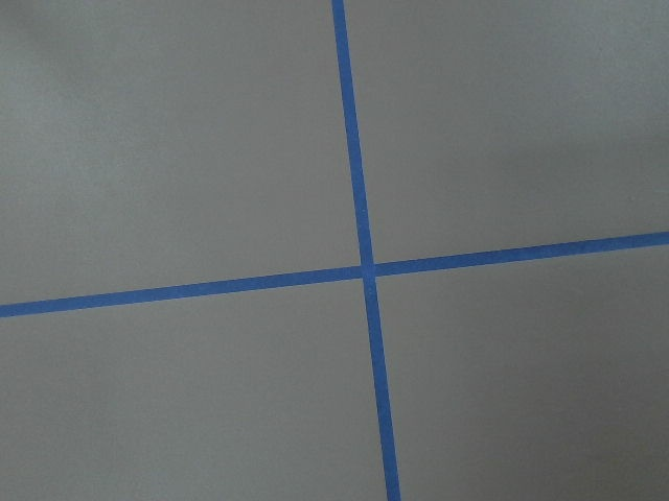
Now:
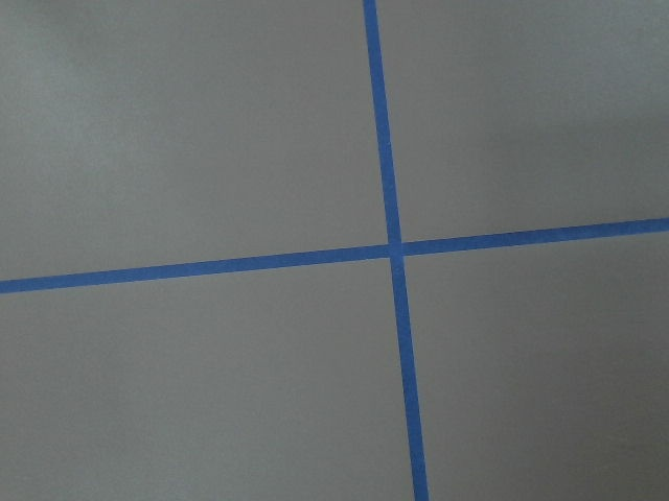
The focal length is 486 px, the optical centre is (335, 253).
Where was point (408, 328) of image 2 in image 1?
[380, 345]
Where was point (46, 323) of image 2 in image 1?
[36, 345]
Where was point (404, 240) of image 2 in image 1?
[376, 261]
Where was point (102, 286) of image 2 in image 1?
[90, 309]
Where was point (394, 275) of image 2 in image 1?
[367, 294]
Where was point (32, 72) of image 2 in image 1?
[23, 106]
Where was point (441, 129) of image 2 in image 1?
[409, 156]
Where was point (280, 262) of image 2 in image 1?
[259, 284]
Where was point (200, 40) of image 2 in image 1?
[181, 74]
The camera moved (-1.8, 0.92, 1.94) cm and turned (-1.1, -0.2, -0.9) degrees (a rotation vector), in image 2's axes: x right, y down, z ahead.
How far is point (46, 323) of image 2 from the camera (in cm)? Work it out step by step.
Match in image 1: (36, 345)
Lens distortion: small
With the camera's turn undone = (36, 345) rotated by (1.1, 0.2, 0.9) degrees = (38, 331)
Shift in x = 38 - 46 = -8 px, too small to triangulate
Depth: about 37.6 cm
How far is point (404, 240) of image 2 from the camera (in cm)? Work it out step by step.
Match in image 1: (376, 261)
Lens distortion: small
With the camera's turn undone = (376, 261) rotated by (1.1, 0.2, 0.9) degrees = (378, 252)
Shift in x = 378 - 404 = -26 px
Pixels from centre = 378 - 335 = 43 px
Depth = (focal length * move right - pixels from centre * move ahead) / shift = (486 * (-1.8) - 43 * 1.94) / (-26) = (-874.8 - 83.42) / (-26) = -958.22 / (-26) = 36.9 cm
